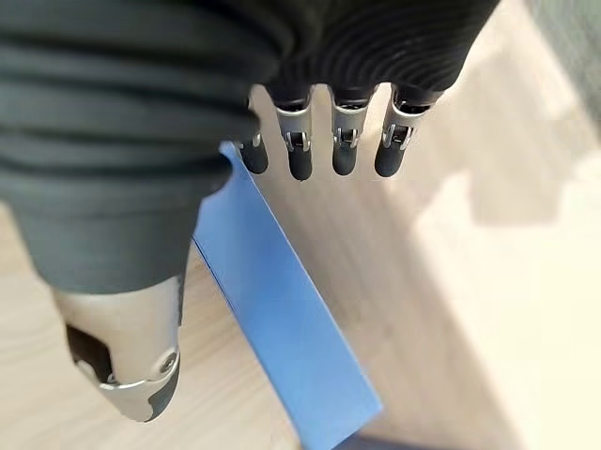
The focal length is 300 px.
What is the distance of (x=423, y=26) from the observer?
0.064 meters

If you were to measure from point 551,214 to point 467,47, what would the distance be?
0.667 feet

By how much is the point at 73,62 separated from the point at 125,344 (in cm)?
5.3

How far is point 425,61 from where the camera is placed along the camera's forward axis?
7.3 cm

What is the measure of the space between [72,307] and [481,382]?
0.298m

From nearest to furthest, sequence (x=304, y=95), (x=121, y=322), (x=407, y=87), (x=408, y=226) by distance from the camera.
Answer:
(x=121, y=322)
(x=407, y=87)
(x=304, y=95)
(x=408, y=226)

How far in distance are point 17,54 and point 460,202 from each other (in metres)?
0.238

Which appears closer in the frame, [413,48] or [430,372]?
[413,48]

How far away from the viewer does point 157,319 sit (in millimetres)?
65

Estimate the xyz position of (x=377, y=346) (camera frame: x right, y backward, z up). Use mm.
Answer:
(98, -315, -113)

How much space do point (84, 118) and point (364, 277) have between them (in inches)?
11.06

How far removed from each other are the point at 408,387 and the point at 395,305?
94 millimetres

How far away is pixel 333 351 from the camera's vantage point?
0.438 ft

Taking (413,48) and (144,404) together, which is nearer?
(413,48)

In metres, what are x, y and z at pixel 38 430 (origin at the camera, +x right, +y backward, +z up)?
(-0.196, -0.234, -0.152)

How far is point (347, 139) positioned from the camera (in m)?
0.153

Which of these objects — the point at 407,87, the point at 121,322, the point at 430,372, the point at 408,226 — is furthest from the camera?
the point at 430,372

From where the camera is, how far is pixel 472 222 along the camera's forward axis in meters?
0.212

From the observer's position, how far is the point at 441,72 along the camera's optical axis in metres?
0.077

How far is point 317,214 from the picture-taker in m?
0.307

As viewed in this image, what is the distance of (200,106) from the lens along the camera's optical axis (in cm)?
4.5

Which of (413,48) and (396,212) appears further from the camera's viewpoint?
(396,212)

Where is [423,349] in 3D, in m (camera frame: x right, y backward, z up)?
(0.129, -0.277, -0.102)
